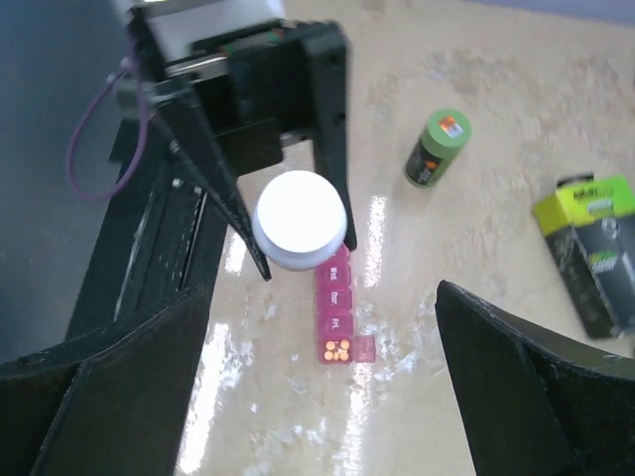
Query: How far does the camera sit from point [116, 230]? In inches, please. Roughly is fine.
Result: around 19 inches
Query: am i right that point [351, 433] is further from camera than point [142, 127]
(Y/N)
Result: N
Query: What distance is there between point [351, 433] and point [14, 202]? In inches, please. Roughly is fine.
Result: around 19 inches
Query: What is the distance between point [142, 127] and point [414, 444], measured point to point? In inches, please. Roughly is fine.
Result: around 20 inches
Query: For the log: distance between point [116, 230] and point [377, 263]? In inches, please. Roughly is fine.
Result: around 13 inches
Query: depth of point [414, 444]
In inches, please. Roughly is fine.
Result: around 17 inches
